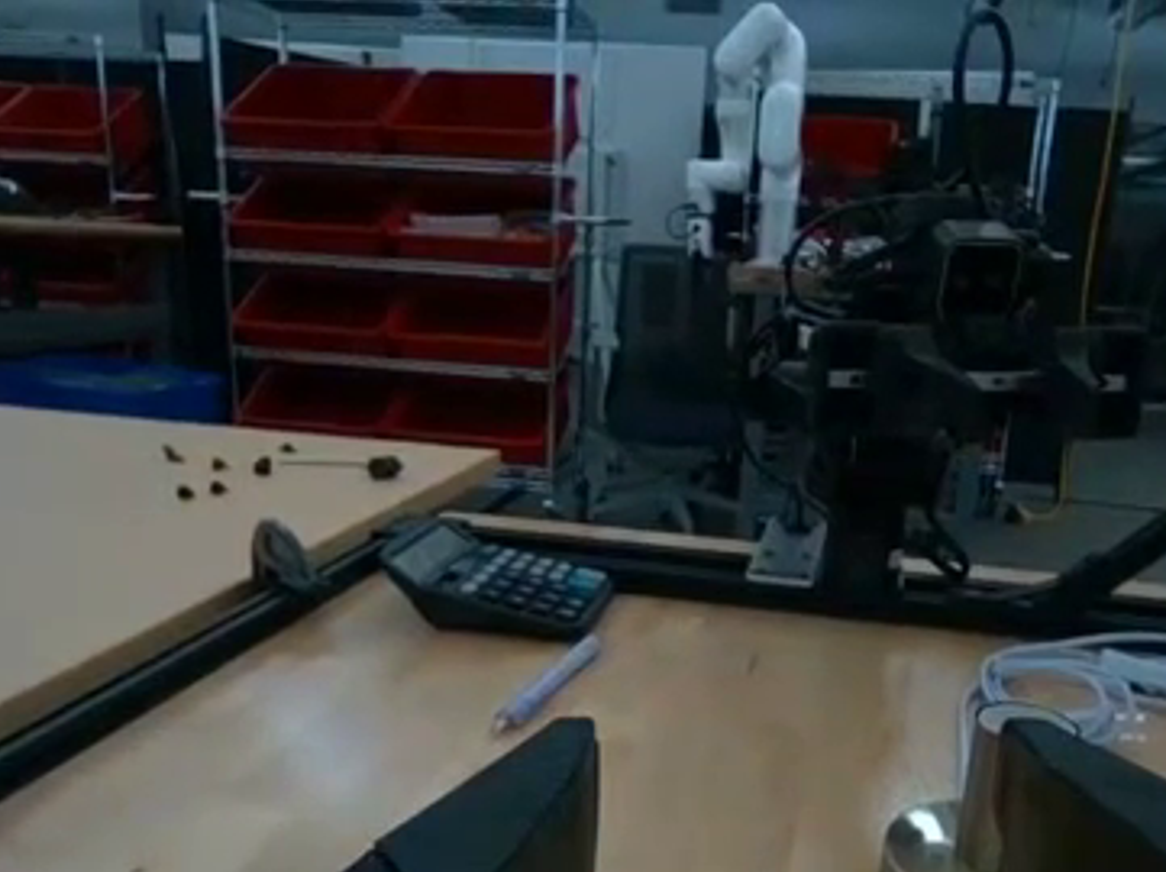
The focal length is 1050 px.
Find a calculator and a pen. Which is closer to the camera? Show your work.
Calculator: pixel (479, 582), depth ≈ 69.6 cm
Pen: pixel (544, 689), depth ≈ 58.6 cm
Compare the depths: 58.6 < 69.6
Closer to the camera: pen
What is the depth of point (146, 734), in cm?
51.3
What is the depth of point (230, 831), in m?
0.44
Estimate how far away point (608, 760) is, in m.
0.52
